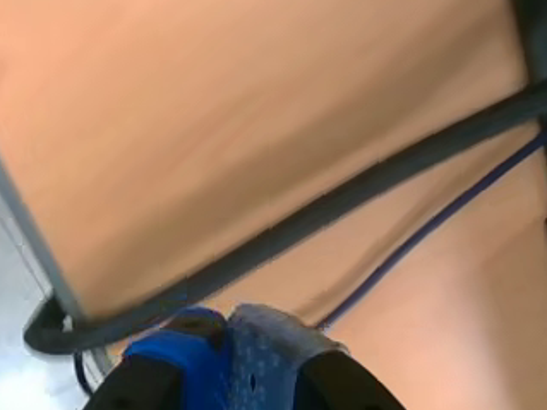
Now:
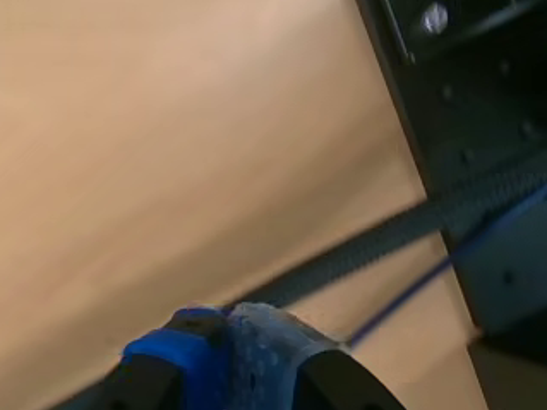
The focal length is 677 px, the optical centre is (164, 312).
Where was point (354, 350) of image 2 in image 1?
[438, 226]
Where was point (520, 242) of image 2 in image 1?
out of view
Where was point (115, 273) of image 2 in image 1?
[221, 157]
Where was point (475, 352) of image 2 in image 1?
out of view
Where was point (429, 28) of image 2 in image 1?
out of view
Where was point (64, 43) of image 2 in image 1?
out of view
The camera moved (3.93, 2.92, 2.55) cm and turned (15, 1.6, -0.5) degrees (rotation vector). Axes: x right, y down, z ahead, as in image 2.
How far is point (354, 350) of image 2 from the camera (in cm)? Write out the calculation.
Match in image 1: (438, 226)
Lens distortion: small
Corrected for the turn = (438, 226) rotated by (-15, -1.6, 0.5) degrees = (417, 407)
Disparity in x = 417 - 354 = 63 px
Pixels from centre = 417 - 164 = 253 px
Depth = (focal length × move right - pixels from centre × move ahead) / disparity = (677 × 3.93 - 253 × 2.55) / 63 = (2660.61 - 645.15) / 63 = 2015.46 / 63 = 32.0 cm
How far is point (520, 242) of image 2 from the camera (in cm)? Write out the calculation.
Match in image 1: out of view, so can't triangulate
Estimated depth ≈ 31.1 cm
